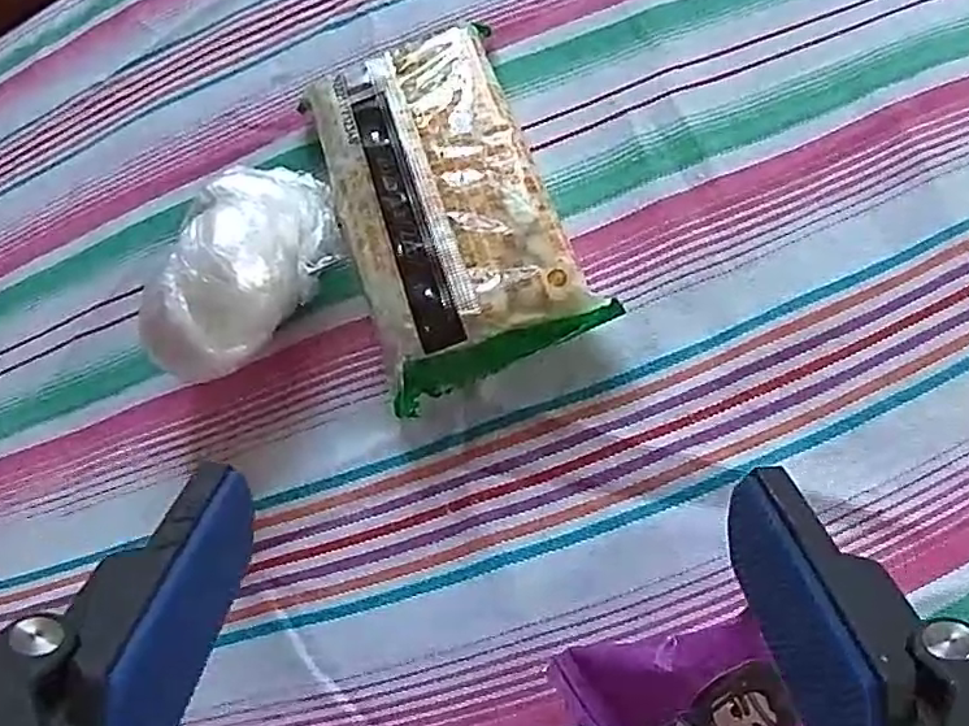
- the green-edged snack packet at (x=457, y=239) grip opening: 4.8 cm
- camera-to-purple snack packet at (x=695, y=714) distance: 10.8 cm
